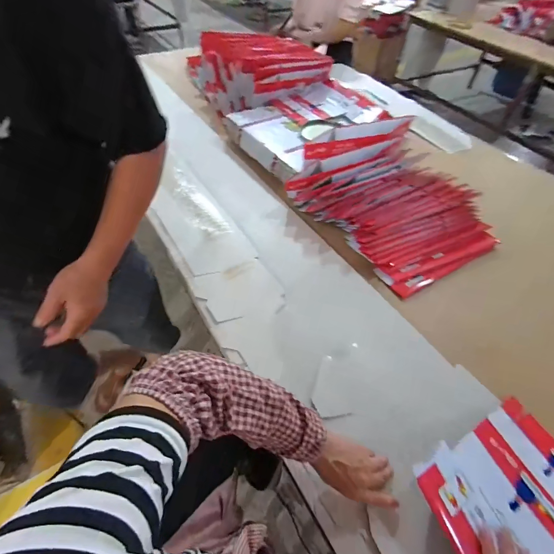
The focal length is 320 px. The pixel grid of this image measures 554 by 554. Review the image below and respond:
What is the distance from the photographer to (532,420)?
56.4 centimetres

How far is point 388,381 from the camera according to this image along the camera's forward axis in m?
0.654

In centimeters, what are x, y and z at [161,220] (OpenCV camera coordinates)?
(-30.5, -14.8, 83.3)

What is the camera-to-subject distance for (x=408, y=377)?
0.633 meters

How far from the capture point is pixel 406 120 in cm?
89.3

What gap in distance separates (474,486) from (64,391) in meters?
0.866

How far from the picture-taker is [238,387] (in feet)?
1.222

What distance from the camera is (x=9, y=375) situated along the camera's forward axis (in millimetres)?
707

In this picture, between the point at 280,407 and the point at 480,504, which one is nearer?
the point at 280,407

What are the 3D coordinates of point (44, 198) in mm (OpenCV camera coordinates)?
(-477, -160, 648)

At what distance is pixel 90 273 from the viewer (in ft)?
1.614

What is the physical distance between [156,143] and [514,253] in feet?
3.611

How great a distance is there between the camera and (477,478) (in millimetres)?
484

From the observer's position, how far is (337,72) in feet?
5.674

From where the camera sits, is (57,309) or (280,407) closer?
(280,407)

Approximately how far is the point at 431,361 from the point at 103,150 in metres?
0.813

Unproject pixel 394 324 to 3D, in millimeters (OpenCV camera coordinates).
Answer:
(259, 104, 698)

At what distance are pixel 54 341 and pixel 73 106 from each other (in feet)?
1.465

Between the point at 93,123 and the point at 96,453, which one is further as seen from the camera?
the point at 93,123

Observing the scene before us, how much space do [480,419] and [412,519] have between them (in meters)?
0.200

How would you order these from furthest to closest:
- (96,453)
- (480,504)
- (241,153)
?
(241,153) → (480,504) → (96,453)

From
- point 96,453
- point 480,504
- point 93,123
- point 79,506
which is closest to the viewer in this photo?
point 79,506

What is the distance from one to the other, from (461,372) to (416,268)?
0.277 metres
